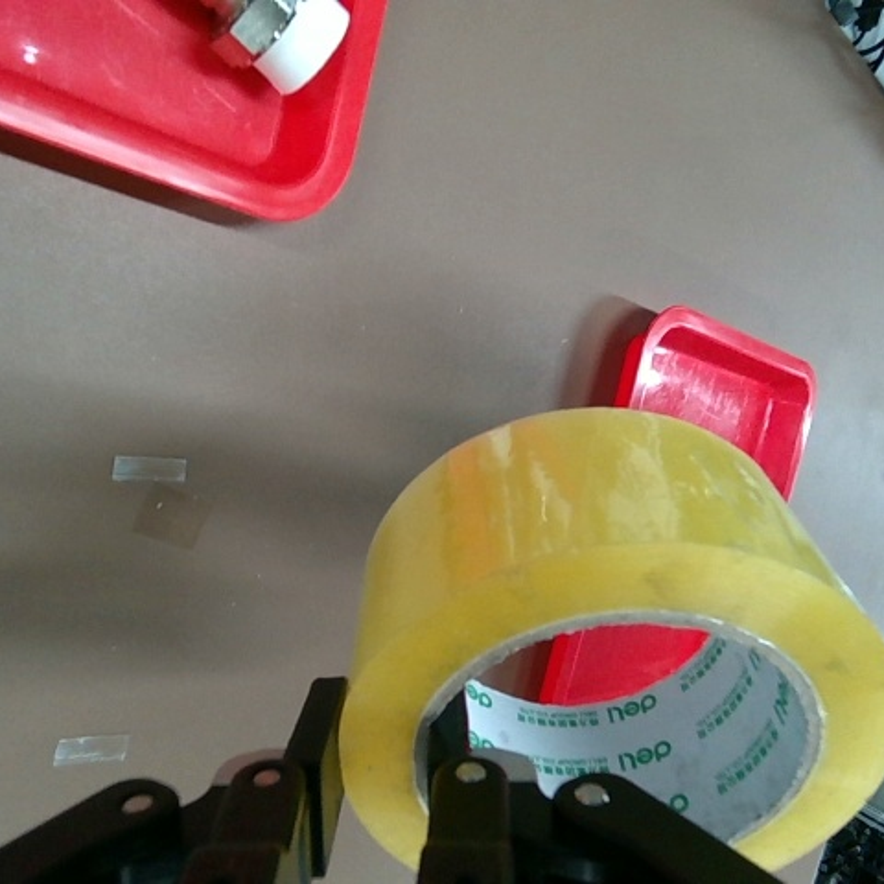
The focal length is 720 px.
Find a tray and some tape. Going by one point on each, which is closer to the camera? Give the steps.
Tray: at (118, 83), depth ~ 27.5 cm
Tape: at (588, 516), depth ~ 11.8 cm
Depths: 11.8 < 27.5
Closer: tape
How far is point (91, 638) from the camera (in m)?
0.32
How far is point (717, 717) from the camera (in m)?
0.17
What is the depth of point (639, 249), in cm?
49.2
